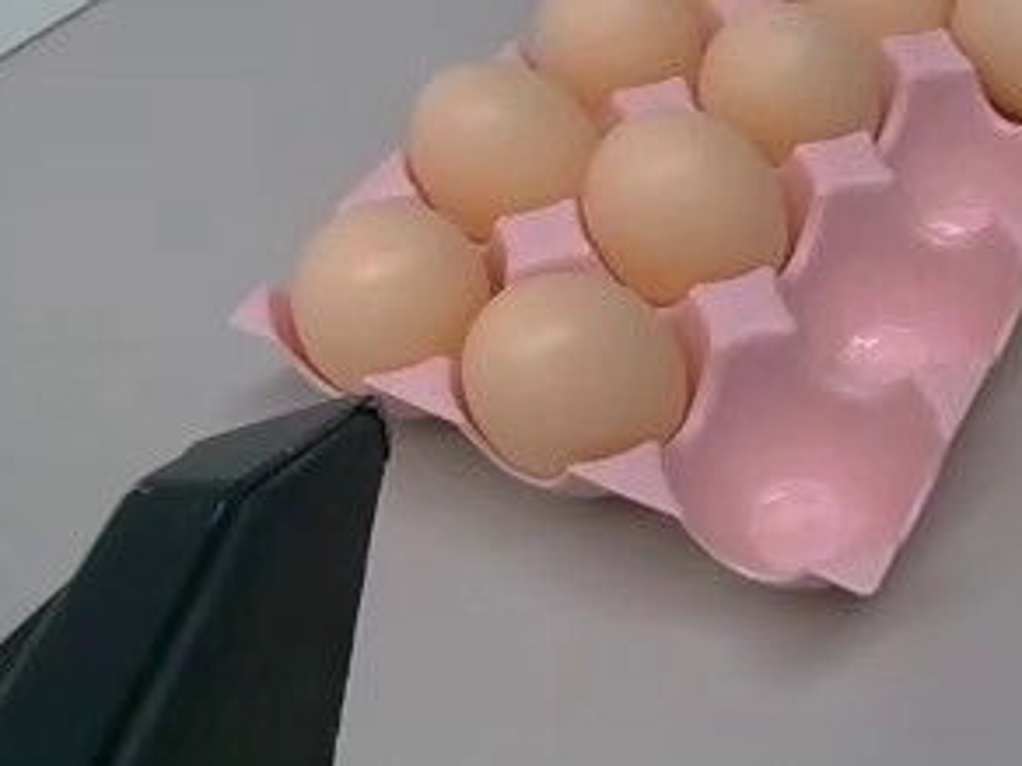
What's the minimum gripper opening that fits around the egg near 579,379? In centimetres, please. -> The estimated width of the egg near 579,379 is 4 cm.
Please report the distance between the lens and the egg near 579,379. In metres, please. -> The z-distance from the camera to the egg near 579,379 is 0.24 m.
